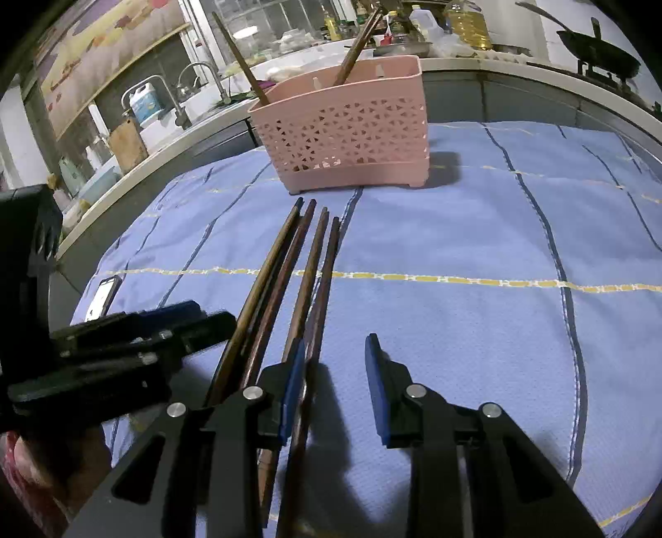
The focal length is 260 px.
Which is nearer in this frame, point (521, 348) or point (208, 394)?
point (521, 348)

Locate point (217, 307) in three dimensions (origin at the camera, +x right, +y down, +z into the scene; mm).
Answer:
(-90, 19, 183)

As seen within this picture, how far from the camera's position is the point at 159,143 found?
0.877 m

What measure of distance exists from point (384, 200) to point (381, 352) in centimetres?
15.1

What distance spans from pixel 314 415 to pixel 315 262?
0.105 metres

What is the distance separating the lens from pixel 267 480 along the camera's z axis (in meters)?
0.092

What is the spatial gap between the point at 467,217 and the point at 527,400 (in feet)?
0.443

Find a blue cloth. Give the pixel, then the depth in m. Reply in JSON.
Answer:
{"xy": [456, 232], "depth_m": 0.165}

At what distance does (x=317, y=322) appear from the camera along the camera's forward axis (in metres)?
0.152

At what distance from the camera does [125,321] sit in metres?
0.125

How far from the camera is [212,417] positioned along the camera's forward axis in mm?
63

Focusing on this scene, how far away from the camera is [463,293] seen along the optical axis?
13.5 centimetres

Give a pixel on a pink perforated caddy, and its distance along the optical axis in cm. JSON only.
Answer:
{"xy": [342, 128], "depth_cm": 18.7}

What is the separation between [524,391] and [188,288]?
26.4 cm

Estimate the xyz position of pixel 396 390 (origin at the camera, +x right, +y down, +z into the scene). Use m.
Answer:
(0.021, 0.035, 0.077)

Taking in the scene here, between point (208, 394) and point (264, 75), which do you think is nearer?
point (208, 394)

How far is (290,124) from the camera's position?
0.635 feet

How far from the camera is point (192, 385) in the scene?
5.70 inches

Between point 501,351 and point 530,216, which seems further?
point 530,216
